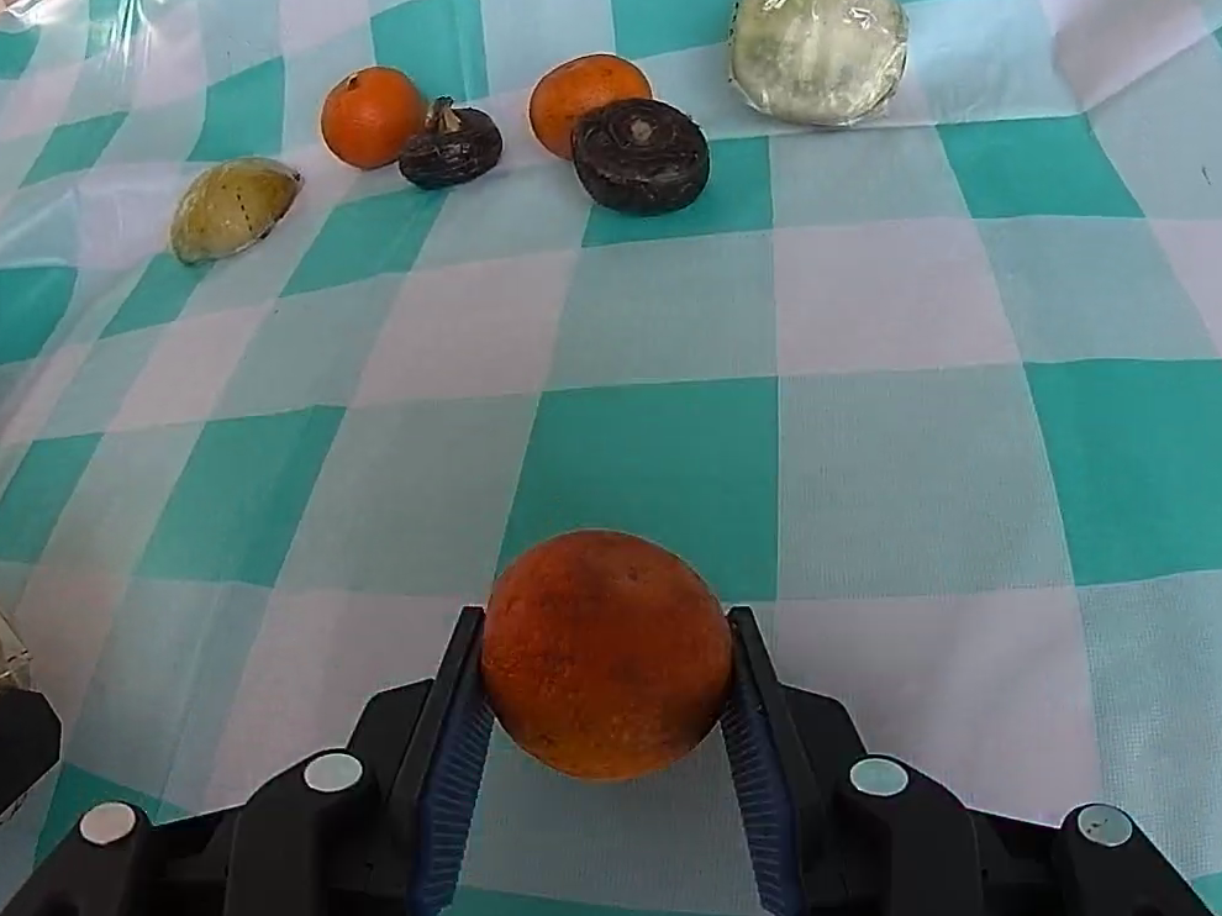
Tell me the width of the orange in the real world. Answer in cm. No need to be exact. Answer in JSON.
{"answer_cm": 3}

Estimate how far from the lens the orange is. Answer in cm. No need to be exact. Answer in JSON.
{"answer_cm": 10}

